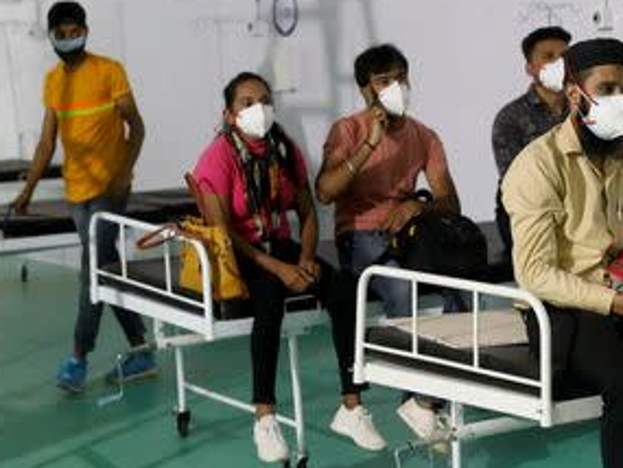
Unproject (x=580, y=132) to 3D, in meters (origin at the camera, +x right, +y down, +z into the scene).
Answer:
(0.77, -0.29, 5.00)

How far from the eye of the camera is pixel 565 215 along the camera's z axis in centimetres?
498

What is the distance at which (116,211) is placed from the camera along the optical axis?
794 centimetres

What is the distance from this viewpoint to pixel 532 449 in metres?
6.45

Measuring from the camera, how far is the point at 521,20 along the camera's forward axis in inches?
296

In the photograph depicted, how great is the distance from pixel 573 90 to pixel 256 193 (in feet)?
5.55

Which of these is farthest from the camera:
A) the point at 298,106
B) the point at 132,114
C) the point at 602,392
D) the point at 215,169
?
the point at 298,106

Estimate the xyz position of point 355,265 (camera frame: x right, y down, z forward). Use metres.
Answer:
(0.16, 0.12, 6.52)

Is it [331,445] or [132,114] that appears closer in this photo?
[331,445]

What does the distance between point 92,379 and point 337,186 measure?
2.01 m

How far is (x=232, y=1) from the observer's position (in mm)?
9505

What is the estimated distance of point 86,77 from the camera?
7769 mm

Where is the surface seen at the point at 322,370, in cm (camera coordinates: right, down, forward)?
(5, 62, 800)

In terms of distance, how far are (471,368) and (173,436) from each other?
88.0 inches

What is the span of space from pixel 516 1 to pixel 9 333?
131 inches

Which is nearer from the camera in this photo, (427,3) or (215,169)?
(215,169)

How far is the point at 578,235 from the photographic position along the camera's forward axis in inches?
197

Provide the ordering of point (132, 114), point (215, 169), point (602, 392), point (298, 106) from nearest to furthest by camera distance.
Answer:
1. point (602, 392)
2. point (215, 169)
3. point (132, 114)
4. point (298, 106)

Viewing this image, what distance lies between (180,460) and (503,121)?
70.4 inches

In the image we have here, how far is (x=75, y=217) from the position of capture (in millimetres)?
7913

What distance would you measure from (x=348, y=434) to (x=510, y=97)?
6.48 feet

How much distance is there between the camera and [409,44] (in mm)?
8253

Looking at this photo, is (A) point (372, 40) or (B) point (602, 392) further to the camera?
(A) point (372, 40)
